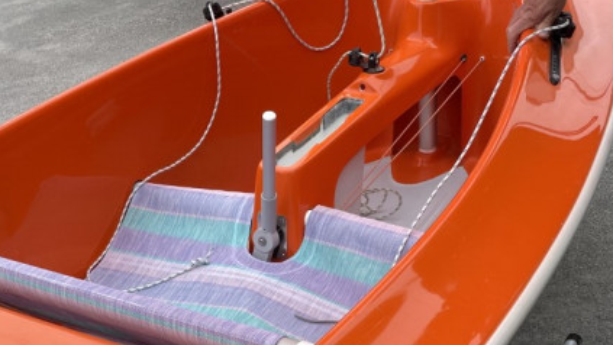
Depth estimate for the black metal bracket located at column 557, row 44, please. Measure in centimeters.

279

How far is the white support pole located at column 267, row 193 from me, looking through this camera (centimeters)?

272

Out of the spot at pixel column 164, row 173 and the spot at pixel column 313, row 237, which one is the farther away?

spot at pixel column 164, row 173

